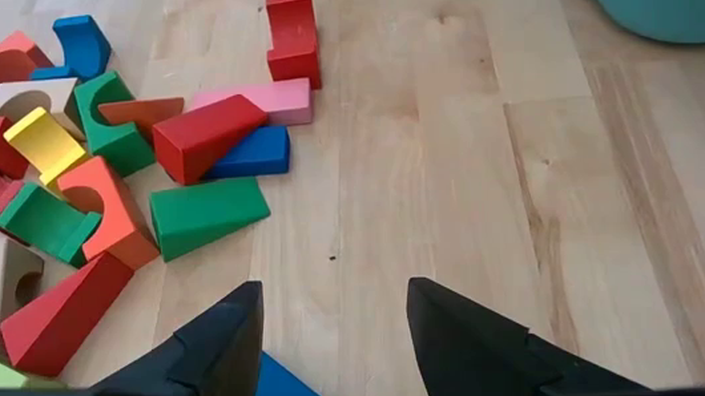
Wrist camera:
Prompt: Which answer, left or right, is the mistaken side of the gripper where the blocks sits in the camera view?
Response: right

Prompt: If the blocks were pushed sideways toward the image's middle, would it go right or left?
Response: right

